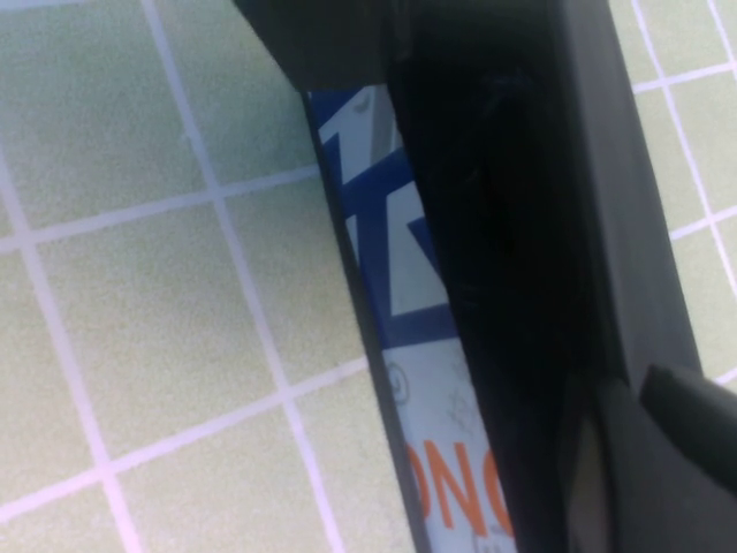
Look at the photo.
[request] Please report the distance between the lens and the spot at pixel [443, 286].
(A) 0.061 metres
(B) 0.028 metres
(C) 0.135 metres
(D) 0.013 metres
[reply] (C) 0.135 metres
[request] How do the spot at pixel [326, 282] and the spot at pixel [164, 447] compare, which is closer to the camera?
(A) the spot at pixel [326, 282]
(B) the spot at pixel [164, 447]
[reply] (B) the spot at pixel [164, 447]
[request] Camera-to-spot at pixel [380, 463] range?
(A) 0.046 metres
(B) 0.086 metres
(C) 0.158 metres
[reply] (C) 0.158 metres
